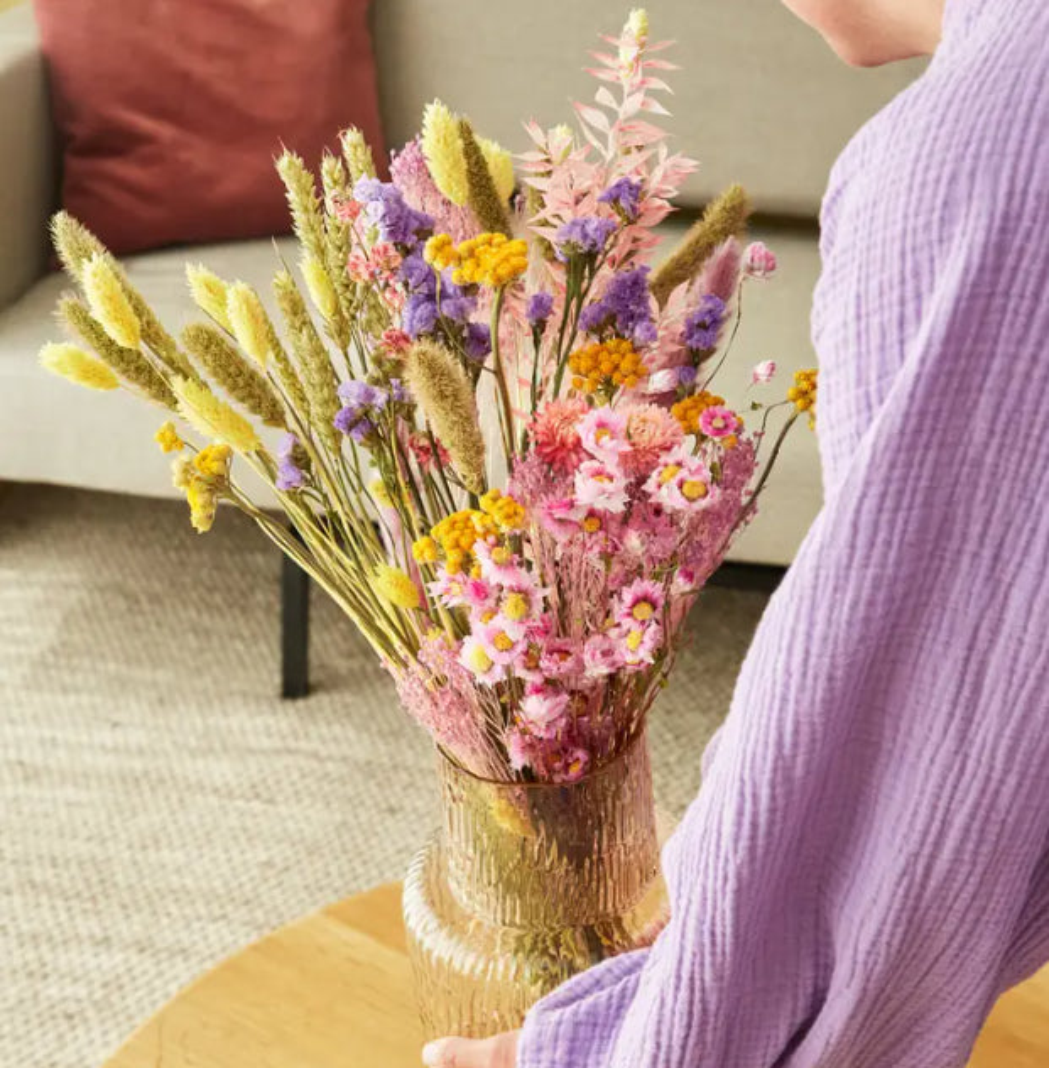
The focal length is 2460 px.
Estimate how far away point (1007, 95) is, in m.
1.122
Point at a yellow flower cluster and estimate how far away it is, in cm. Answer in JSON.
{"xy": [478, 259], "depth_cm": 131.7}
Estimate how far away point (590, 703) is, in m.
1.450
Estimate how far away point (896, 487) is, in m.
1.159
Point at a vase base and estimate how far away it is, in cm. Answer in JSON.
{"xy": [502, 957], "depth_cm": 152.5}
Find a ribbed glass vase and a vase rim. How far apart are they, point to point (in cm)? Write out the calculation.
Ribbed glass vase: at (529, 889), depth ≈ 150.3 cm
Vase rim: at (549, 784), depth ≈ 146.4 cm
Offset in the image plane ≈ 6.9 cm
Depth offset = 150.3 − 146.4 = 3.9 cm
Straight-line distance = √(offset in the image plane² + depth offset²) = √(6.9² + 3.9²) = 7.9 cm
